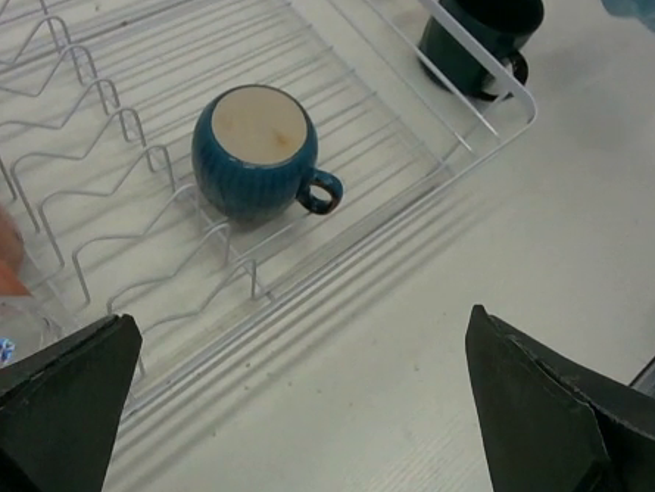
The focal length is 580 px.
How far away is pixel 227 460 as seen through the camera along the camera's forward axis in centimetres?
36.6

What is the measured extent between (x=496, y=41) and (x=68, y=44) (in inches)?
13.97

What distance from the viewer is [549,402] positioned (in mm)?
90

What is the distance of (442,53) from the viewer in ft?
1.69

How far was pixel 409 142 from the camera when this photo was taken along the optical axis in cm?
50.6

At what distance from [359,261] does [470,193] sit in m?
0.12

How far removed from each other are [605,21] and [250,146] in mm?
500

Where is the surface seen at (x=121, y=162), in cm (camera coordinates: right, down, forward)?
(-15.7, -6.3, 43.6)

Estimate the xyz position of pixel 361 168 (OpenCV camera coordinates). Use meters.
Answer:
(0.028, -0.065, 0.483)

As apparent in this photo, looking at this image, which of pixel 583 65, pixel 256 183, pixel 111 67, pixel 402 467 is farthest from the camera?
pixel 583 65

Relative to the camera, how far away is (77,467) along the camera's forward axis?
0.374 feet

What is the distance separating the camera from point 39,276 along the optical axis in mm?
387

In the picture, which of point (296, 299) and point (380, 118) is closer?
point (296, 299)

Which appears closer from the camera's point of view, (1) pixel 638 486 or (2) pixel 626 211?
(1) pixel 638 486

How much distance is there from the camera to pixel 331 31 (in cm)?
54.0

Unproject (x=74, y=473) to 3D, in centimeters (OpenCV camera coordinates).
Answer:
(-5.0, 4.5, 11.3)

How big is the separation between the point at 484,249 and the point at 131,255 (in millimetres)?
279

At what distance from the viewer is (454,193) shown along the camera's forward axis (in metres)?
0.49

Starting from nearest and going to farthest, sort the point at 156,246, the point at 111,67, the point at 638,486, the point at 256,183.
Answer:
the point at 638,486, the point at 256,183, the point at 156,246, the point at 111,67

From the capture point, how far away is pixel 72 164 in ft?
1.40

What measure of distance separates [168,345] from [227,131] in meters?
0.15

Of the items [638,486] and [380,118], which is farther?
[380,118]

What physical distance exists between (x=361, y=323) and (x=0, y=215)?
0.25 metres
